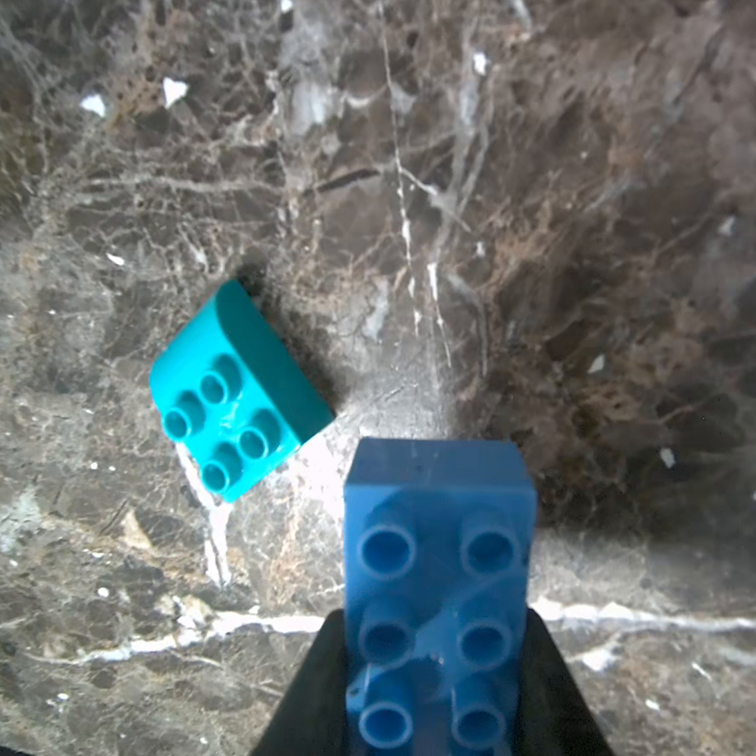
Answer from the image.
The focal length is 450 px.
If I stand where the camera is, which way do I move my hand to go from the teal brick at (236, 398) to the blue brick at (435, 579), left or right?
Answer:
right
From the camera's view, which of the two is not the leftmost: the teal brick at (236, 398) or the blue brick at (435, 579)?
Answer:
the blue brick
With a depth crop keeping only points closer than some threshold, which of the teal brick at (236, 398) or the blue brick at (435, 579) could be kept while the other is removed?
Answer:
the blue brick
